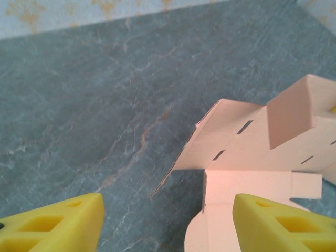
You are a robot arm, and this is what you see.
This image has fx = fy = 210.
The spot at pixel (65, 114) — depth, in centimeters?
31.2cm
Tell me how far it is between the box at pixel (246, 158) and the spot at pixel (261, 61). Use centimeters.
31.3cm
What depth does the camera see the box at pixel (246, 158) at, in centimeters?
24.0cm
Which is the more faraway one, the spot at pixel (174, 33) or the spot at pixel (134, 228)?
the spot at pixel (174, 33)
